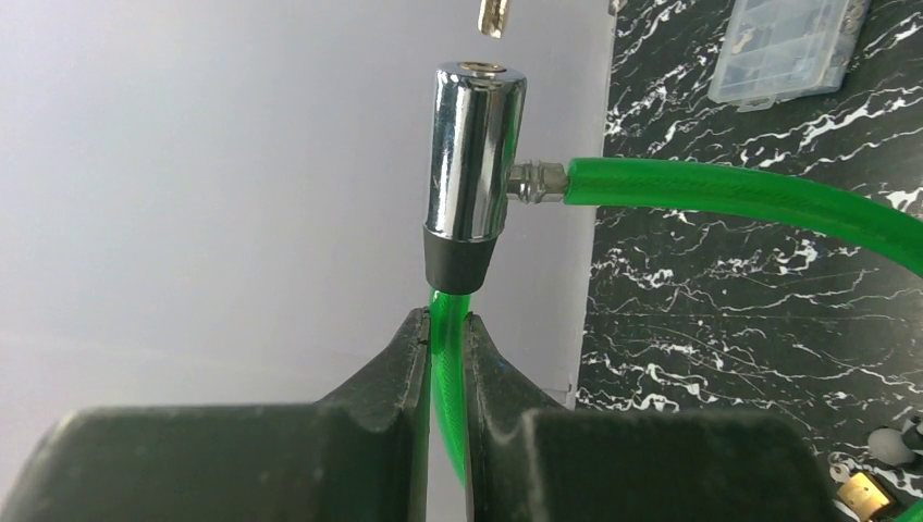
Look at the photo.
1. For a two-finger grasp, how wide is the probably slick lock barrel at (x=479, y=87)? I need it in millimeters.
18 millimeters
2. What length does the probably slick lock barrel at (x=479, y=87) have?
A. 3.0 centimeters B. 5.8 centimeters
B
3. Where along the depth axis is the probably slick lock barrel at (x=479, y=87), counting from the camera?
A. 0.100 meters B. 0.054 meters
A
